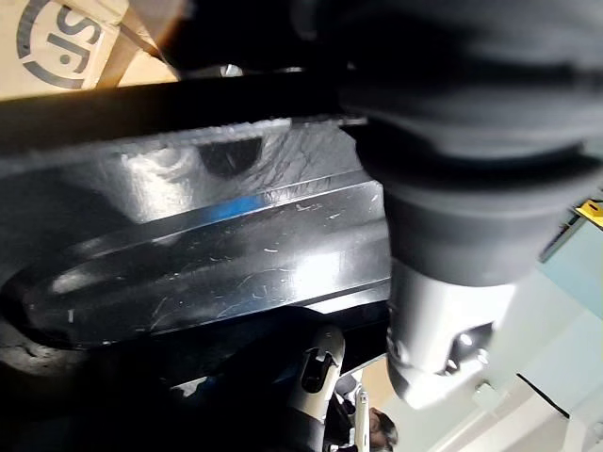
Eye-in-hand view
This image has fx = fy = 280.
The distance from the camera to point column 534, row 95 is 44 mm.
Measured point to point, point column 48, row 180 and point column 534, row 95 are 122 mm apart.
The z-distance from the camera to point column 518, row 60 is 43 mm.
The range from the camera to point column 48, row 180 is 87 mm.
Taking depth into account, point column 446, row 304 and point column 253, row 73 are 77 mm apart.
